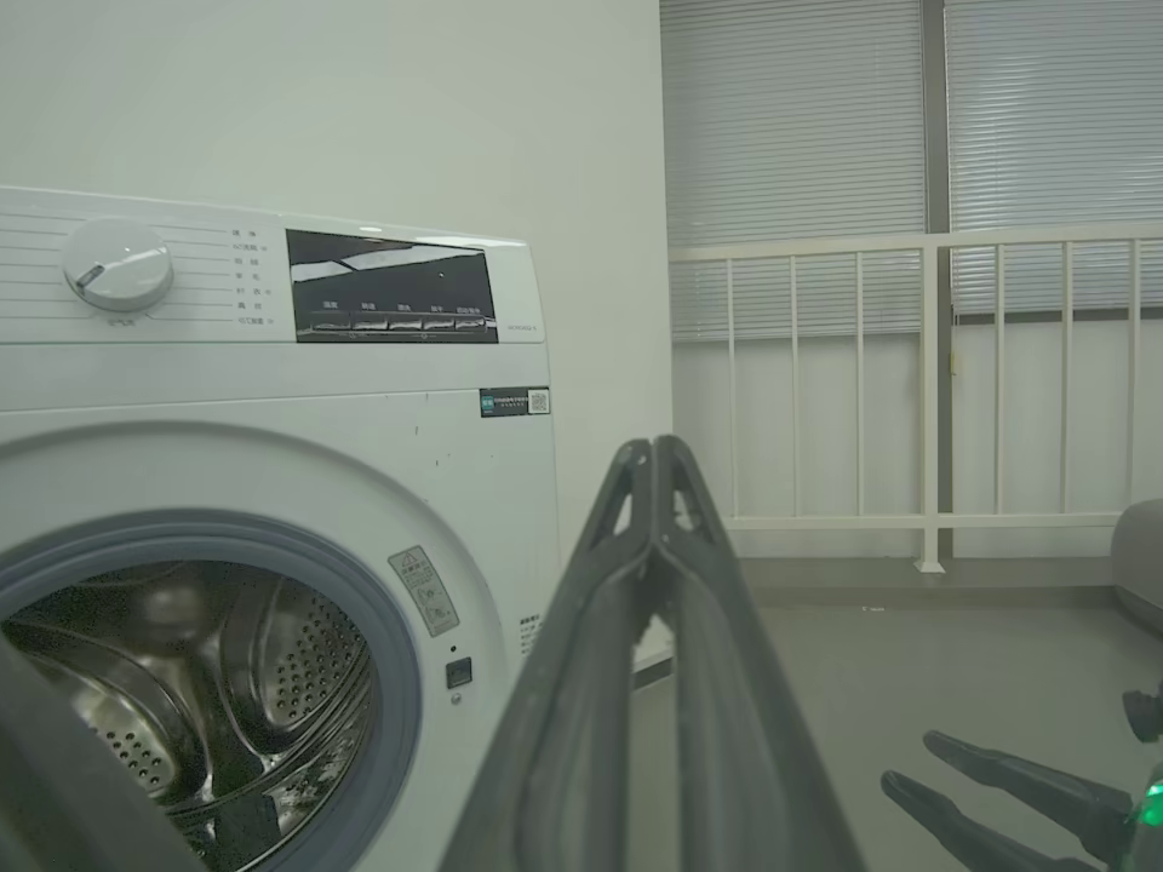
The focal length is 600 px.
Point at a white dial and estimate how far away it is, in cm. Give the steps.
Pixel: (116, 262)
Edge pixels: (117, 219), (117, 310)
Apparent size = 310 - 219 = 91 px
Real size ≈ 5.6 cm
Depth = focal length × real size / apparent size = 600 × 5.6 / 91 = 36.9 cm
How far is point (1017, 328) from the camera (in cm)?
154.1
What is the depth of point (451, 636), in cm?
50.5
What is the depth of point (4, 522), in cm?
33.4
